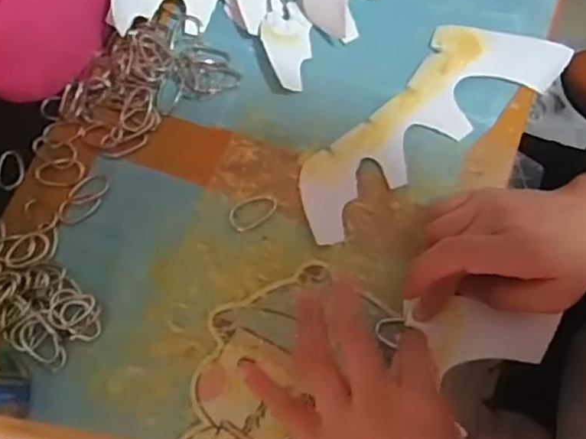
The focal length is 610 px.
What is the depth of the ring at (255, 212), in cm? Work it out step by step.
Opposite edges: (229, 221), (277, 205)
True size ≈ 3.5 cm
Size in the image = √((277 - 229)² + (221 - 205)²) = 51 px
Depth = focal length · true size / size in the image = 610 · 3.5 / 51 = 41.9 cm
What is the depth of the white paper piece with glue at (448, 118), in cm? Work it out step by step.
Opposite edges: (312, 236), (569, 47)
True size ≈ 22.7 cm
Size in the image = √((569 - 312)² + (236 - 47)²) = 319 px
Depth = focal length · true size / size in the image = 610 · 22.7 / 319 = 43.4 cm
